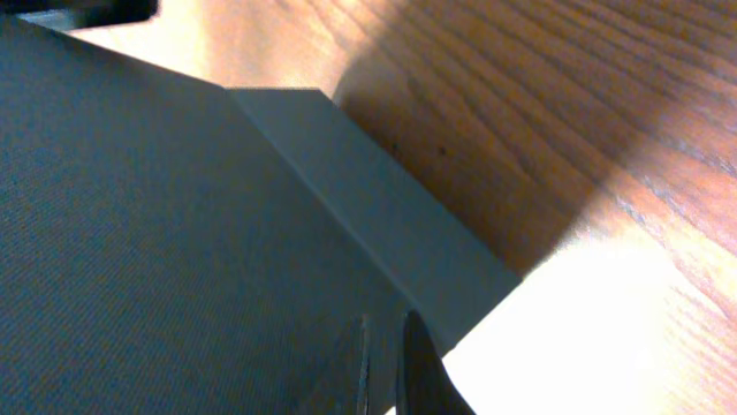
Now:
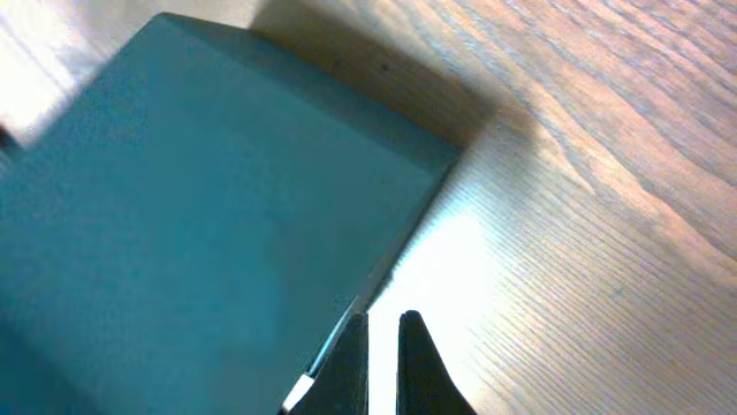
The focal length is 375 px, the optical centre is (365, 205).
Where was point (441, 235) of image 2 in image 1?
[511, 342]
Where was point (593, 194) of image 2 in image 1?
[722, 319]
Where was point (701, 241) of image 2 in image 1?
out of view
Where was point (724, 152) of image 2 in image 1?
out of view
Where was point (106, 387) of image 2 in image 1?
out of view
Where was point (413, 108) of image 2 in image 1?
[475, 196]
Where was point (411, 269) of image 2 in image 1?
[477, 375]
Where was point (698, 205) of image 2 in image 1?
out of view
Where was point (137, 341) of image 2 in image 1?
out of view
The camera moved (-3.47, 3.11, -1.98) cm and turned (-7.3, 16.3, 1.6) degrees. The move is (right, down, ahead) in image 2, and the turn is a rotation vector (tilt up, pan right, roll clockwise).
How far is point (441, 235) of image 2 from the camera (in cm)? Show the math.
Match in image 1: (511, 342)
Lens distortion: small
With the camera's turn undone = (511, 342) rotated by (7.3, -16.3, -1.6) degrees = (397, 281)
Parallax in y = 281 - 235 = 46 px
Pixels from centre = 281 - 205 = 76 px
Depth = (focal length · move down - pixels from centre · move ahead) / parallax = (375 · 3.11 - 76 · (-1.98)) / 46 = (1166.25 - (-150.48)) / 46 = 1316.73 / 46 = 28.6 cm
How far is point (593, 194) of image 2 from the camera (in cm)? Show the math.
Match in image 1: (722, 319)
Lens distortion: small
With the camera's turn undone = (722, 319) rotated by (7.3, -16.3, -1.6) degrees = (555, 246)
Parallax in y = 246 - 194 = 52 px
Pixels from centre = 246 - 205 = 41 px
Depth = (focal length · move down - pixels from centre · move ahead) / parallax = (375 · 3.11 - 41 · (-1.98)) / 52 = (1166.25 - (-81.18)) / 52 = 1247.43 / 52 = 24.0 cm
